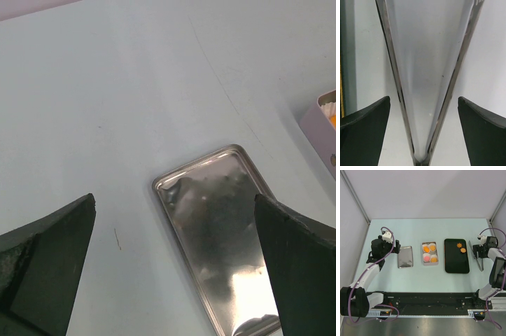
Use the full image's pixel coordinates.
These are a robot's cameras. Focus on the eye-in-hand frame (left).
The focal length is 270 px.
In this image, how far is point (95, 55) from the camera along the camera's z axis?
40.0cm

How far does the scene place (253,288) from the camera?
27.4 centimetres

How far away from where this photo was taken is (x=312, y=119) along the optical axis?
1.019 ft

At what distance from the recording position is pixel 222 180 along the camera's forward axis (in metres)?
0.32

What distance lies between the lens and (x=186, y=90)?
36.8cm

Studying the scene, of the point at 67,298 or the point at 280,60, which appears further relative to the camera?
the point at 280,60

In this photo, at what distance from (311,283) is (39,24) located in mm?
498

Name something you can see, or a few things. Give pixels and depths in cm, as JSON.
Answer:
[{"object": "lid", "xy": [220, 231], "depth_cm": 29.7}]

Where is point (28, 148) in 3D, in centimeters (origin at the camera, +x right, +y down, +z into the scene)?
(-17.7, -2.5, 35.1)

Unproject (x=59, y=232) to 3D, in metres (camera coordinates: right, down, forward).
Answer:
(-0.042, 0.025, 0.107)

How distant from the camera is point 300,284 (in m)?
0.09

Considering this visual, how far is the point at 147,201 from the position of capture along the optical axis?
0.32 m

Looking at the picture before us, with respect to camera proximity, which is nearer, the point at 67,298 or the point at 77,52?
the point at 67,298

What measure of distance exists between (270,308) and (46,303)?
0.24 m

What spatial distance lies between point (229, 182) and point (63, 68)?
11.13 inches

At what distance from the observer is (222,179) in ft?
1.04

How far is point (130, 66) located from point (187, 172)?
0.585 feet
